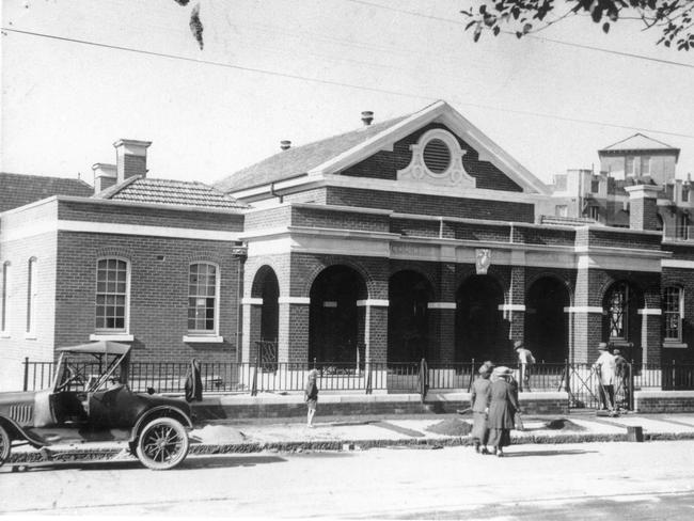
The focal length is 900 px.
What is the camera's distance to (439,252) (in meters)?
25.0

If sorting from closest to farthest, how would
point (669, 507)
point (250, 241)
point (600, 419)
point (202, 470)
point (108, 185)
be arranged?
point (669, 507)
point (202, 470)
point (600, 419)
point (250, 241)
point (108, 185)

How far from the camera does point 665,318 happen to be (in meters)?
32.1

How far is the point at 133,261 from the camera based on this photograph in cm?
2389

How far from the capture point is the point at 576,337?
2675cm

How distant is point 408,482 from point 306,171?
51.3 feet

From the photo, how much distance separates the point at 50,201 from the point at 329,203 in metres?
7.70

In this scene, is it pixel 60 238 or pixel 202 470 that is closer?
pixel 202 470

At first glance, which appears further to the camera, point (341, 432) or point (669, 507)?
point (341, 432)

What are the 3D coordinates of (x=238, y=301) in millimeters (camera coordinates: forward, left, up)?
(25188, 3020, -1145)

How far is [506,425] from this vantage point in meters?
15.5

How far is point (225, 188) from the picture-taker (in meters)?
34.2

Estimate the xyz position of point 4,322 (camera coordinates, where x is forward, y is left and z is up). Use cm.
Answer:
(2683, 1016, -185)

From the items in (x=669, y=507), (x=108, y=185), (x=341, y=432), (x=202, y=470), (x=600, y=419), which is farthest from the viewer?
(x=108, y=185)

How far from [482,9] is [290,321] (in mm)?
13253

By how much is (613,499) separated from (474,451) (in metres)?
5.14

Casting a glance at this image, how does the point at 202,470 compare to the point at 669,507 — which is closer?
the point at 669,507

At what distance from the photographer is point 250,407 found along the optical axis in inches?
724

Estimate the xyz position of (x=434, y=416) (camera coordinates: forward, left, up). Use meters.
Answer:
(20.55, -1.98, -3.56)

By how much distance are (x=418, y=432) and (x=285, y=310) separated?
583 cm

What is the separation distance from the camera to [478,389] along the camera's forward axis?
1595cm

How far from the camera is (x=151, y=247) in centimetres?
2412

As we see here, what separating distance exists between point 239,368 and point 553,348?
33.8 ft
